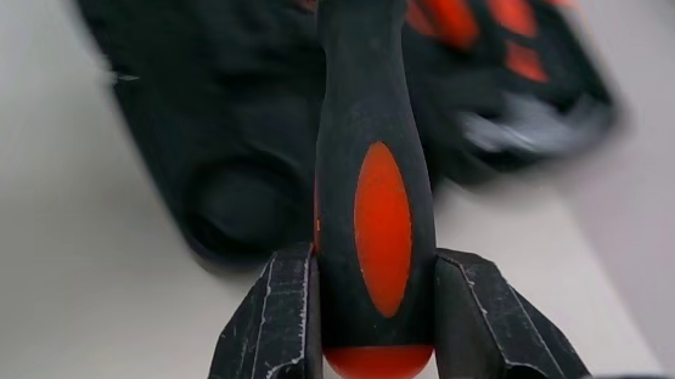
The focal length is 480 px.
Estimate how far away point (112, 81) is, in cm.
21.7
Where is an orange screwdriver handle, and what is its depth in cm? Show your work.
Location: (373, 193)
Edges: (316, 173), (427, 173)
Size in pixels = 427 − 316 = 111 px
True size ≈ 2.3 cm
Distance = focal length × true size ÷ size in pixels = 480 × 2.3 ÷ 111 = 9.9 cm
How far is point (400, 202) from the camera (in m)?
0.096
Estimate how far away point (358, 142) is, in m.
0.097
